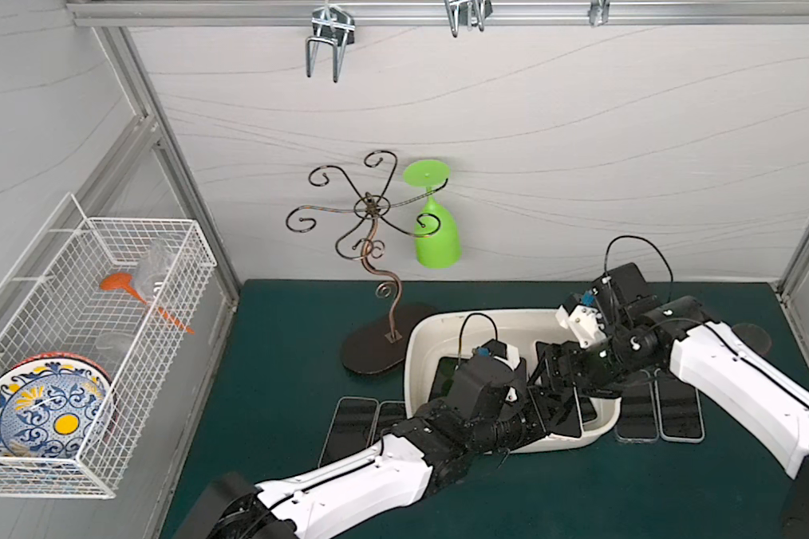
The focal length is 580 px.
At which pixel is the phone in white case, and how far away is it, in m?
(641, 425), 1.013 m
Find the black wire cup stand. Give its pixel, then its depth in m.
(376, 205), 0.917 m
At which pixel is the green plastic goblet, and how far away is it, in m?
(438, 240), 1.012 m
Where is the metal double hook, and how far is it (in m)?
(329, 22), 0.799 m
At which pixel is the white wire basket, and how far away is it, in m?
(46, 387), 0.631 m
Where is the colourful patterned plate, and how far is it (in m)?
(46, 407), 0.634 m
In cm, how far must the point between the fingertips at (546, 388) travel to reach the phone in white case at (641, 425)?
23.8
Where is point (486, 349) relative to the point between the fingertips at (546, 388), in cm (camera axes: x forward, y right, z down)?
-7.7, -8.9, -6.0
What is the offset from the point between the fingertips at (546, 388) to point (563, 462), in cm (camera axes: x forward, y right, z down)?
11.3, 4.0, 13.3
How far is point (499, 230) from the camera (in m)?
1.145
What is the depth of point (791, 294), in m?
1.260
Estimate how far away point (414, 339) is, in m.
1.050
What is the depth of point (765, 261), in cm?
123.9
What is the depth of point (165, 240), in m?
0.804
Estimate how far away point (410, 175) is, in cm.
95.0
